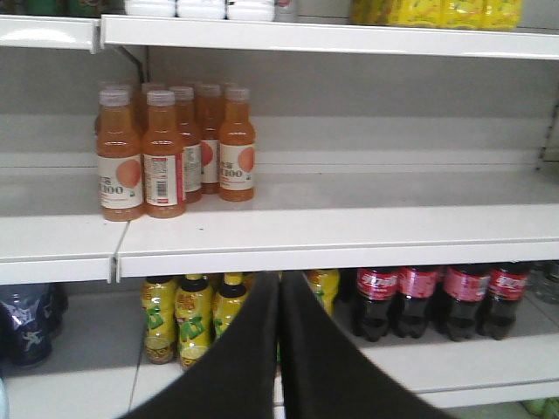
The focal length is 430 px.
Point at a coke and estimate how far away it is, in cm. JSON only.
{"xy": [424, 301], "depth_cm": 86.1}
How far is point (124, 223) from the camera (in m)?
0.673
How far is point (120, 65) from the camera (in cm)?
82.0
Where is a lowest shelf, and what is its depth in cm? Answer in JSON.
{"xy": [489, 361], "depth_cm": 85.2}
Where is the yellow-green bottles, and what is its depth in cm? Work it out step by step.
Pixel: (196, 319)
Edge pixels: (177, 320), (211, 320)
Span in pixels = 211 - 177 = 34 px
Real span ≈ 5.8 cm
Distance = focal length · real span / span in pixels = 430 · 5.8 / 34 = 73.4 cm
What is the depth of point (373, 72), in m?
0.897
